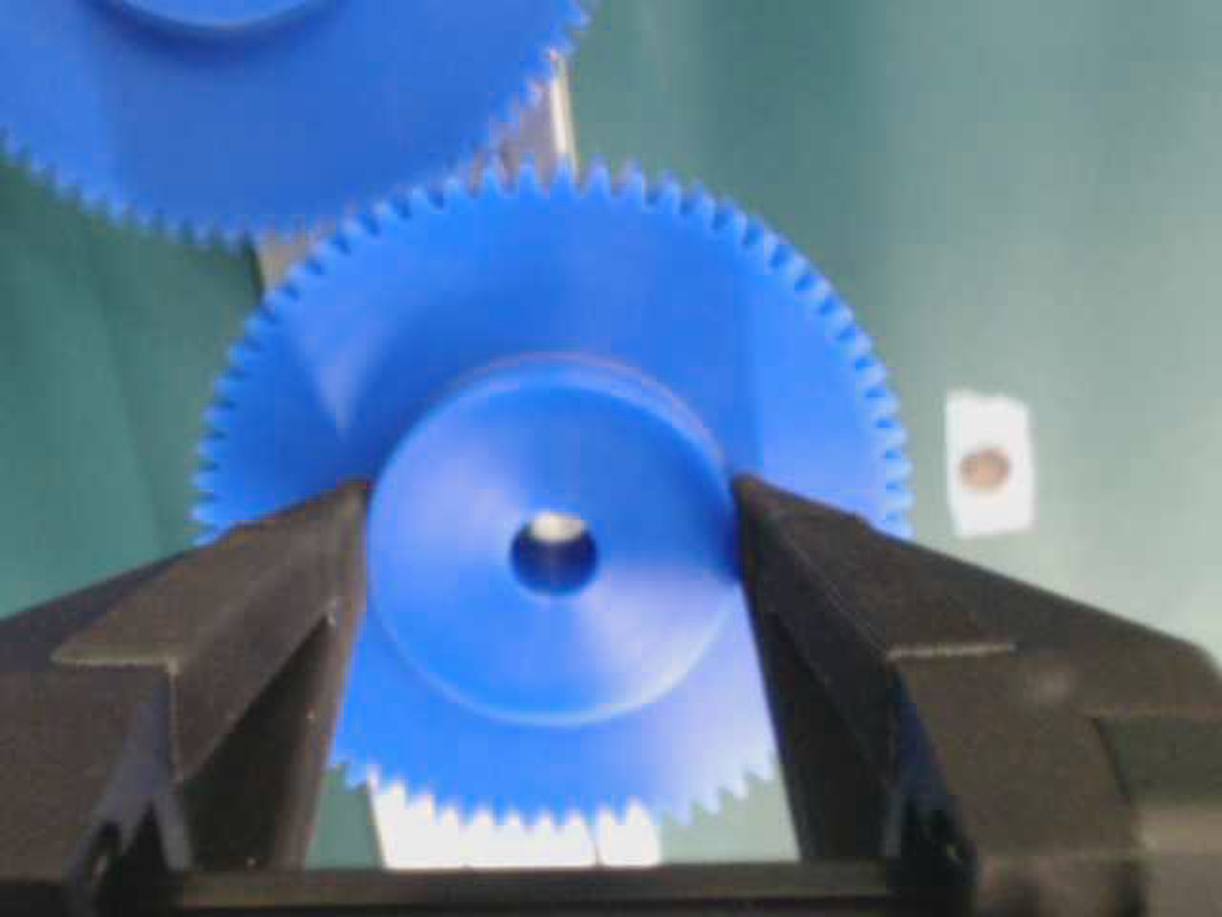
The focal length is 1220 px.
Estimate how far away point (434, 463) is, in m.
0.15
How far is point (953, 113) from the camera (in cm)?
24.5
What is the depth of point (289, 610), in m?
0.13
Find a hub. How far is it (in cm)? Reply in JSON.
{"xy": [556, 554], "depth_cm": 16.6}
